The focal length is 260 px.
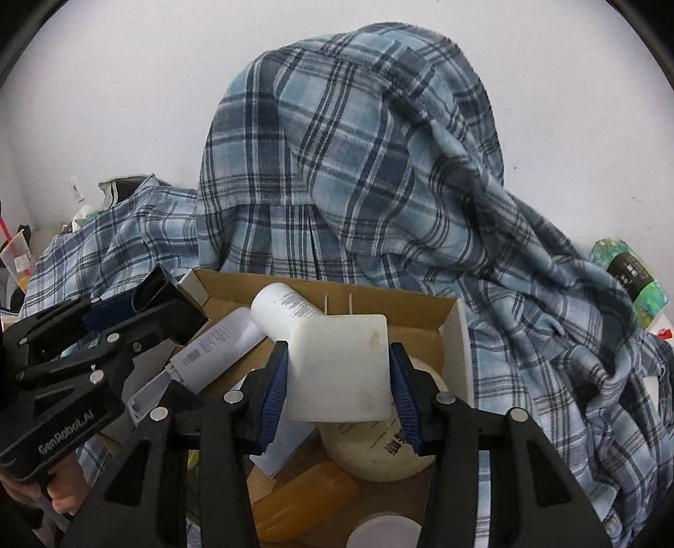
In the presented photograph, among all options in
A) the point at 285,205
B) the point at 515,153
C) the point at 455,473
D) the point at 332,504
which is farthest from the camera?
the point at 515,153

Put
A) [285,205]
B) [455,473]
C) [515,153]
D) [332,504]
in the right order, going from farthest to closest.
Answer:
[515,153] → [285,205] → [332,504] → [455,473]

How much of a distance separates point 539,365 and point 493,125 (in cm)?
19.7

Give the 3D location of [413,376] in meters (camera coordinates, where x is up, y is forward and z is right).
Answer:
(-0.036, 0.091, 0.030)

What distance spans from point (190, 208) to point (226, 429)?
0.291 metres

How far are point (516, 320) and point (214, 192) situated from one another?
260 mm

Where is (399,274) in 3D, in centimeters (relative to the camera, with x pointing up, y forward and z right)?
(0.6, 20.6, 5.2)

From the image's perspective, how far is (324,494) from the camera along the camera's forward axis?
92 mm

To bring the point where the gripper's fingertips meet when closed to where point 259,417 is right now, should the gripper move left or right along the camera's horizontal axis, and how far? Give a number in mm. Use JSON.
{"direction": "left", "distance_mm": 25}

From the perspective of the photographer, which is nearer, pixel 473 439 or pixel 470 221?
pixel 473 439

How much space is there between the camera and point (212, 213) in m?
0.195

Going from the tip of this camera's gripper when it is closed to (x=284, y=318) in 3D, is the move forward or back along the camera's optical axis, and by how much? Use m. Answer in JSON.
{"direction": "forward", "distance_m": 0.044}

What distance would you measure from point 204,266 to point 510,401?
0.285m

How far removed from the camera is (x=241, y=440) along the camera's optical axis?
0.207ft

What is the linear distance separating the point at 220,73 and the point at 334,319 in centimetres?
37.0

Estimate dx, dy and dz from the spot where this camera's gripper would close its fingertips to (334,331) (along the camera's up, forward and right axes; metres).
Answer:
(0.014, -0.014, -0.002)

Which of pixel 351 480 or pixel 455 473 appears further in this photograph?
pixel 351 480

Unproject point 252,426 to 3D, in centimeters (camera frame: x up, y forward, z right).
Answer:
(-4.4, 6.7, -2.5)

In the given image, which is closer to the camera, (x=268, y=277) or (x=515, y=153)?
(x=268, y=277)

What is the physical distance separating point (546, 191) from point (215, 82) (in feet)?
1.578

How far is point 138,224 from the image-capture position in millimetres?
249

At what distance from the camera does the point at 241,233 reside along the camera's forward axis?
0.699ft

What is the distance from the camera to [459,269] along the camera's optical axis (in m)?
0.201

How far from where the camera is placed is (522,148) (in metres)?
0.224

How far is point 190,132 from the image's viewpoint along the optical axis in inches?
12.66

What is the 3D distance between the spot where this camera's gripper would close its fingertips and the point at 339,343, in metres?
0.019

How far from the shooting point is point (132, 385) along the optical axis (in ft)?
0.496
